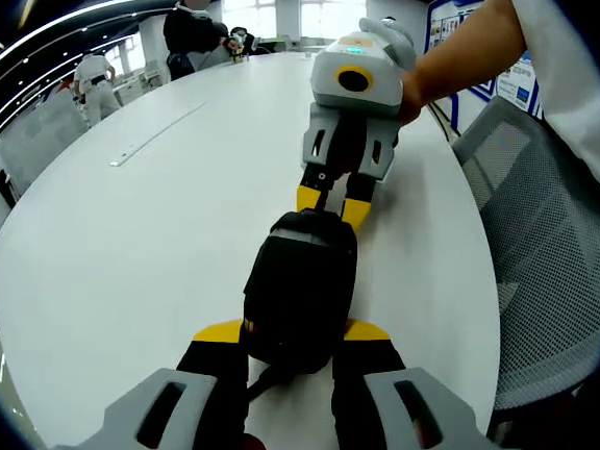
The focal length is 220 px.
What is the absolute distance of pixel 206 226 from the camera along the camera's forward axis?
214 mm

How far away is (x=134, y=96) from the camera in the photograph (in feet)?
7.095

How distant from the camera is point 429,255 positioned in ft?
0.637

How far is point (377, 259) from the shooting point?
0.633ft

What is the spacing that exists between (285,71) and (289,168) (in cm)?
76.0

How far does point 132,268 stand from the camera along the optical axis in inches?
6.92

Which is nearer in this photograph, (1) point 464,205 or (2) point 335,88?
(2) point 335,88

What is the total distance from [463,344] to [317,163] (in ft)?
0.699

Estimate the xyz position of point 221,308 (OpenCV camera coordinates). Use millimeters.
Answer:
(-63, 67, 160)

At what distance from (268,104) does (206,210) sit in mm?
350

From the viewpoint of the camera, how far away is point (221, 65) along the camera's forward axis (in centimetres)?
108.5

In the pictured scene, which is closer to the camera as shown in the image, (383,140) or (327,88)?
(327,88)

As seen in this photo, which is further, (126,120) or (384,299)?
(126,120)

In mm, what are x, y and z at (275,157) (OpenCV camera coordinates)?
(-34, -93, 296)

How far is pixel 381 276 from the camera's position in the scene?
0.596ft

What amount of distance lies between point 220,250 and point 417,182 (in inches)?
10.12

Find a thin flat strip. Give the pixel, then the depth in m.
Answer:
[147, 139], 0.371 m

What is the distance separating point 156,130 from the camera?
1.301 feet
